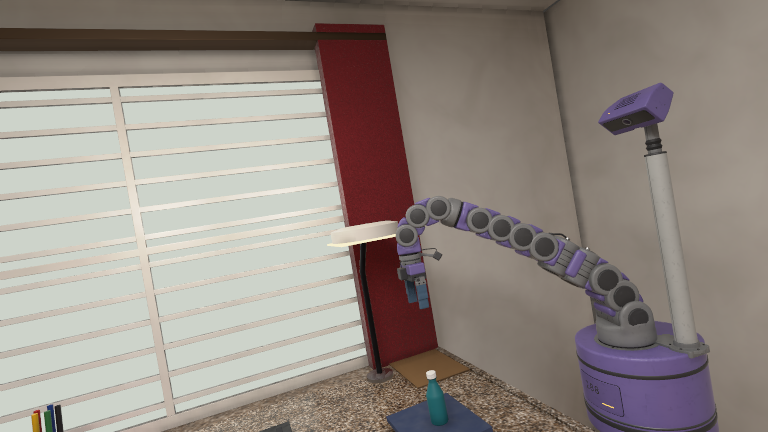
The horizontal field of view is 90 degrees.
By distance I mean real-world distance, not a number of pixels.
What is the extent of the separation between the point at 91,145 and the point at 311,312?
44.47 inches

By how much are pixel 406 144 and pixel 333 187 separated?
464 millimetres

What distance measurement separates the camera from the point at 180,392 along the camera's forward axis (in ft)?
5.253

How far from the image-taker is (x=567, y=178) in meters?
2.422

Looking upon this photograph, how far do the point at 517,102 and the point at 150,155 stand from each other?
1.950 meters

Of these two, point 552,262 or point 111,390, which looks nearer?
point 552,262

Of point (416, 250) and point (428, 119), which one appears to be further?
point (428, 119)

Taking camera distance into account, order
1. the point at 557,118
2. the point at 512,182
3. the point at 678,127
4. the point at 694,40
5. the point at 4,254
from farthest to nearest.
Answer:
the point at 557,118
the point at 512,182
the point at 678,127
the point at 694,40
the point at 4,254

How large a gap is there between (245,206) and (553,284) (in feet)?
5.950

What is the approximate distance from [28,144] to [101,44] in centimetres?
47.2

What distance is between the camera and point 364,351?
1889 mm

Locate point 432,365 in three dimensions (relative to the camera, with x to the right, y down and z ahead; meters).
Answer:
(0.217, 0.670, 1.733)

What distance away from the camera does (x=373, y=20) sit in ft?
6.584

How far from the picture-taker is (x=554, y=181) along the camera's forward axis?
93.83 inches

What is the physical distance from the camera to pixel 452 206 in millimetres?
1170

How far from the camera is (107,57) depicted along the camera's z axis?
1578 mm

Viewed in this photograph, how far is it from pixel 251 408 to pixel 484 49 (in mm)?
2202

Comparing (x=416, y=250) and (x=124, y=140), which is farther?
(x=124, y=140)

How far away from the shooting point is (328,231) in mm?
1839

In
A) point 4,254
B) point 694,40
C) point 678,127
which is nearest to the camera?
point 4,254

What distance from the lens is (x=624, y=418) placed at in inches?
43.29

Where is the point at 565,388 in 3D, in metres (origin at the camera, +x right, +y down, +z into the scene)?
(1.095, 1.040, 2.331)

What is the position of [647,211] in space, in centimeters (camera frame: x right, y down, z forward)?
(138.7, -2.4, 203.5)
